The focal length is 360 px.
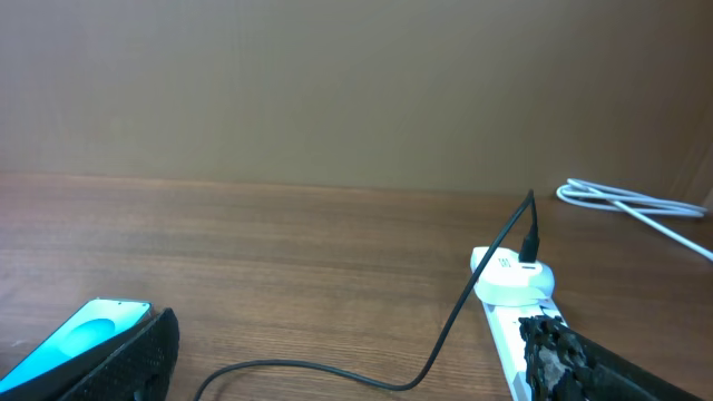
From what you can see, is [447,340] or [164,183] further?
[164,183]

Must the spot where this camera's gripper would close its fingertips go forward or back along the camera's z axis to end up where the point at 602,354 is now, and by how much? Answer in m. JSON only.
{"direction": "back", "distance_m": 0.025}

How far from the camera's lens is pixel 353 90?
1.901 feet

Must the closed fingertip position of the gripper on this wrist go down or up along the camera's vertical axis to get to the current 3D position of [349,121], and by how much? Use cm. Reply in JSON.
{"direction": "up", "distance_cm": 16.3}

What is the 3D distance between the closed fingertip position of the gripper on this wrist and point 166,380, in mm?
48

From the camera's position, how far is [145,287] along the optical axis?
38.7 centimetres

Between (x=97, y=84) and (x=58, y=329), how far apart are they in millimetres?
445

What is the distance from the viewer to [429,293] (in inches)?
15.45

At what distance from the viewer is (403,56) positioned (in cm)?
55.2

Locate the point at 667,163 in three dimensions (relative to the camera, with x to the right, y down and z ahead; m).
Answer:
(0.525, -0.060, 0.598)

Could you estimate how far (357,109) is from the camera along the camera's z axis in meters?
0.591

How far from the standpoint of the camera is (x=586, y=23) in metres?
0.518

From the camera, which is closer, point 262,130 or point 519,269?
point 519,269

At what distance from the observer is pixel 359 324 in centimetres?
34.7

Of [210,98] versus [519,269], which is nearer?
[519,269]

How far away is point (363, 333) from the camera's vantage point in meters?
0.336

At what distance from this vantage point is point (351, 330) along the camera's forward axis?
34.0 centimetres

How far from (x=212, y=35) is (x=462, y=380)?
571 mm

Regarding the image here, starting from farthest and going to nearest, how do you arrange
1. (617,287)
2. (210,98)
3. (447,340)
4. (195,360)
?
(210,98) → (617,287) → (447,340) → (195,360)

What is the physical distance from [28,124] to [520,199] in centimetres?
87.8

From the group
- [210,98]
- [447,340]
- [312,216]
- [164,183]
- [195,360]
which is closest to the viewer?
[195,360]

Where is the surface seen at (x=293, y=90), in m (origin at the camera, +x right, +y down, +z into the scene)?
(-0.097, -0.176, 0.585)

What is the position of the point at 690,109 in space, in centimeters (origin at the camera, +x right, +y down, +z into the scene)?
(52.7, -14.0, 56.0)

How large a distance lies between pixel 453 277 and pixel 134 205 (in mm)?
492

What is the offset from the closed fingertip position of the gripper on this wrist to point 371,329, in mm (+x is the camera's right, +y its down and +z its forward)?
(17, 88, 248)

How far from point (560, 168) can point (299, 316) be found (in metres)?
0.512

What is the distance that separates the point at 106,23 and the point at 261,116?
0.272m
